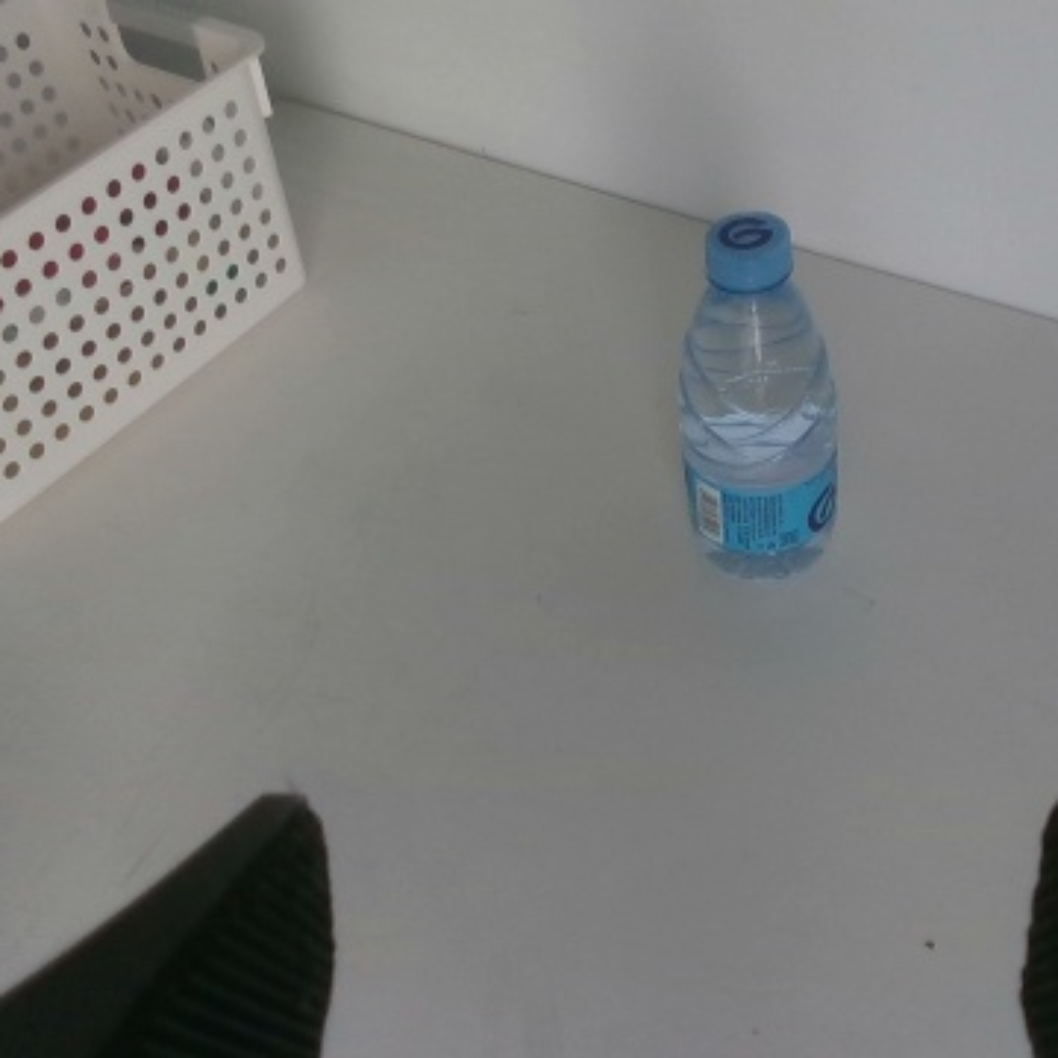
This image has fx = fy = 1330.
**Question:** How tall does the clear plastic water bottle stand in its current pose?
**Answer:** 17 cm

